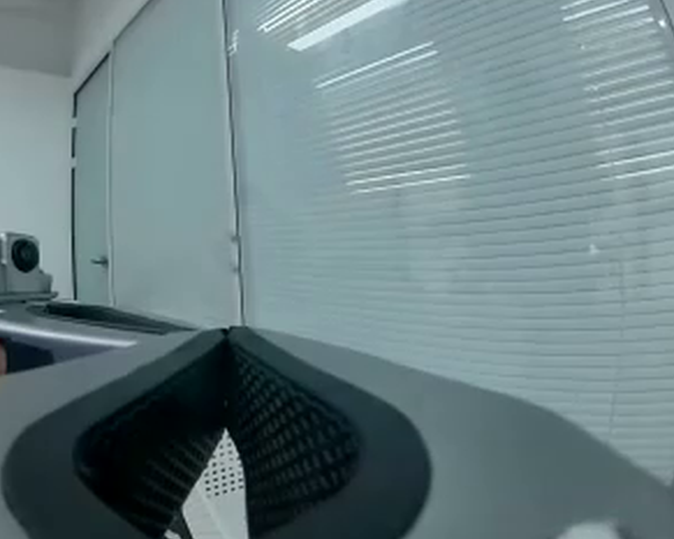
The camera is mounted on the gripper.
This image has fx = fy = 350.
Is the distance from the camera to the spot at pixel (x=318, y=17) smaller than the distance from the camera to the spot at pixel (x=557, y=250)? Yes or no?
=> No
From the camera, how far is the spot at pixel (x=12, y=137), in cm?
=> The camera is 169.3 cm from the spot at pixel (x=12, y=137).
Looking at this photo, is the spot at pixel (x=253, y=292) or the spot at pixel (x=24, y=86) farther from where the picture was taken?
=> Farther: the spot at pixel (x=24, y=86)
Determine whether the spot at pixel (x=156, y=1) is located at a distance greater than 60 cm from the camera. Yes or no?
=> Yes
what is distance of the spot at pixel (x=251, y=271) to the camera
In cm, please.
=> Looks like 104.0 cm.
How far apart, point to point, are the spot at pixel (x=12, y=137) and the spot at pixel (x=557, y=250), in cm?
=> Close to 300.8 cm.
